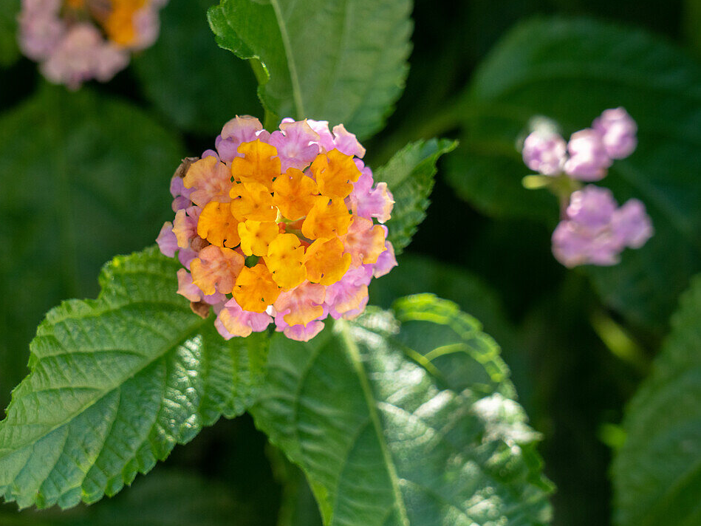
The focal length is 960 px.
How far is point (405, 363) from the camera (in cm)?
16.1
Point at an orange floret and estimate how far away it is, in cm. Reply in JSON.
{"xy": [286, 261], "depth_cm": 12.6}
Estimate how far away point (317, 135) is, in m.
0.131
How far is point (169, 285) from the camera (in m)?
0.138
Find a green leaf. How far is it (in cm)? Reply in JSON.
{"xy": [112, 391], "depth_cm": 13.2}
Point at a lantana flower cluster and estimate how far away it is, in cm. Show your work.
Position in the image: (278, 227)
Edge pixels: (163, 253), (389, 191)
Apparent span = sqrt((389 - 163)**2 + (253 - 191)**2) = 234 px
Actual span ~ 3.2 cm
Distance from the camera = focal length * actual span / apparent span = 960 * 3.2 / 234 = 13.1 cm
